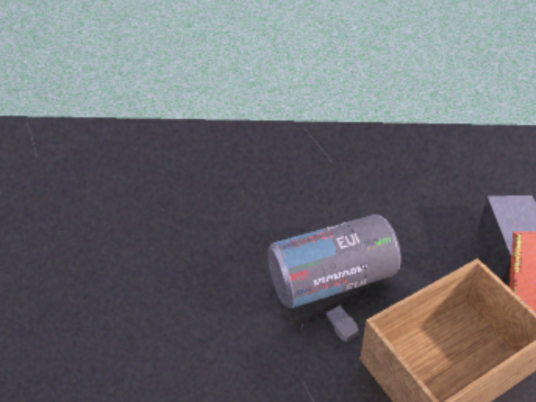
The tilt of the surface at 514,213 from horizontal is 0°.
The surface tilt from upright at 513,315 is 0°.
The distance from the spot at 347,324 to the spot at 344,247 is 7.3 cm.
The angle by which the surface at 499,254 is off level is 90°.
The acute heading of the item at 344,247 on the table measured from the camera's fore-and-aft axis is 72°.
